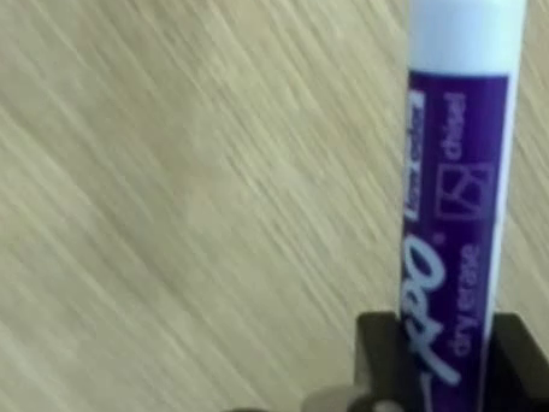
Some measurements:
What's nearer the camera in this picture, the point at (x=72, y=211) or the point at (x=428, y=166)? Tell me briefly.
Pretty sure it's the point at (x=428, y=166).

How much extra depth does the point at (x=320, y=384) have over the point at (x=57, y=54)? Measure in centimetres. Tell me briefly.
Around 3.6 cm, I think.

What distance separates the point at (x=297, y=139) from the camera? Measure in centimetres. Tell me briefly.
Depth: 21.9 cm.

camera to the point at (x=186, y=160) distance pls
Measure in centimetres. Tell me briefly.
21.9 cm.

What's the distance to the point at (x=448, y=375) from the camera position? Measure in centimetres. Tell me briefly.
Maybe 15.1 cm.

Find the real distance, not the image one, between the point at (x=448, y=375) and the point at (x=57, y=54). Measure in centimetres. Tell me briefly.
Close to 11.8 cm.

